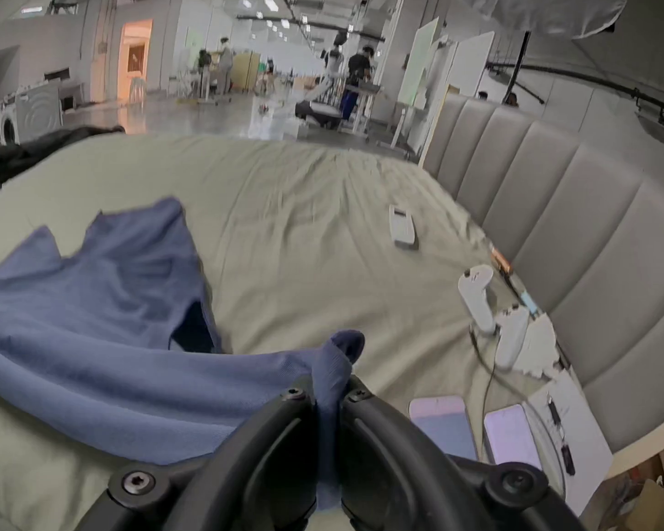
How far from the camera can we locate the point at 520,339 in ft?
1.04

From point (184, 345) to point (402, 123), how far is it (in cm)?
426.8

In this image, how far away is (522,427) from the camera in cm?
22.6

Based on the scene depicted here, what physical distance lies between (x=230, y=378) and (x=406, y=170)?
35.62 inches

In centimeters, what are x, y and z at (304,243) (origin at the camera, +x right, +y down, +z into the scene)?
(-4.5, -3.7, 42.1)

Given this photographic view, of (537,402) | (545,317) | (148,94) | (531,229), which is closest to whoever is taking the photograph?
(537,402)

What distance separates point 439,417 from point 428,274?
0.829 ft

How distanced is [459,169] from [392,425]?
839 mm

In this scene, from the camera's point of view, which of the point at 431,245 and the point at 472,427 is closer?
the point at 472,427

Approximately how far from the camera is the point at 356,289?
36.4cm

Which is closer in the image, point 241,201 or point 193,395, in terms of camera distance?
point 193,395

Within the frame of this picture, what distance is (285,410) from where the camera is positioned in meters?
0.08

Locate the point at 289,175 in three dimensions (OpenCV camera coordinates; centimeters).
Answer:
(-10.7, -22.8, 62.8)

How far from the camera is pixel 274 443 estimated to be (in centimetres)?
6.3

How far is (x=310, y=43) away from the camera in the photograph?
4.82m

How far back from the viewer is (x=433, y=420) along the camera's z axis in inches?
9.06

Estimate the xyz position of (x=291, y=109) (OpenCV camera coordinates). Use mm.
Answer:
(-772, -2975, 4368)

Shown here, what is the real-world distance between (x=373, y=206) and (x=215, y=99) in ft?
18.42

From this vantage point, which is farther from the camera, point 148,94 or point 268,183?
point 148,94

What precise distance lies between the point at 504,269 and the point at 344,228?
14.44 inches

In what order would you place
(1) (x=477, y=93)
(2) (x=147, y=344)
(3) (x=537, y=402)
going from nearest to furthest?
(2) (x=147, y=344) < (3) (x=537, y=402) < (1) (x=477, y=93)

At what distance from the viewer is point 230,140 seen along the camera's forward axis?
0.80 meters

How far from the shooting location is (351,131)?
3.66m
